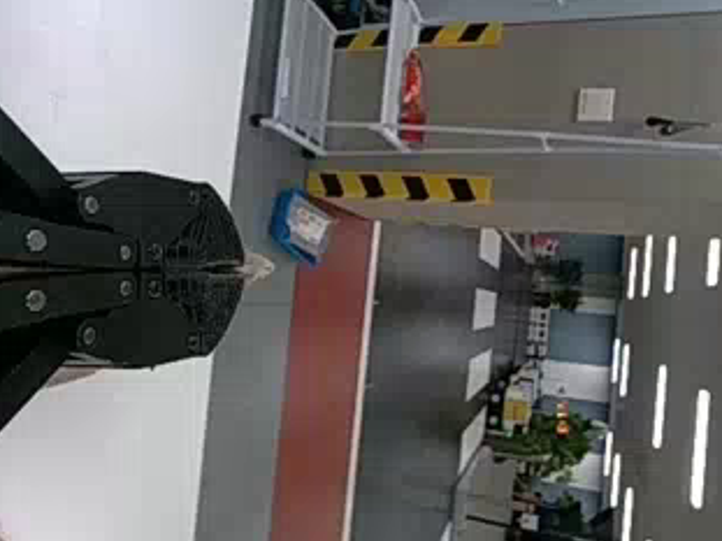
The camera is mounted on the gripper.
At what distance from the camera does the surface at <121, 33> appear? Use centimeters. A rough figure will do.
The surface at <121, 33> sits about 38 cm away.
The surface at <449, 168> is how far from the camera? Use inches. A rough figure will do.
Approximately 77 in.
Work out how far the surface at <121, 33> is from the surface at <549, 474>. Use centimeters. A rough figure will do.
Roughly 889 cm.
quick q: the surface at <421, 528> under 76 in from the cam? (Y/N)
N
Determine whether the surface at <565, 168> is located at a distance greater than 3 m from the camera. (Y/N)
N
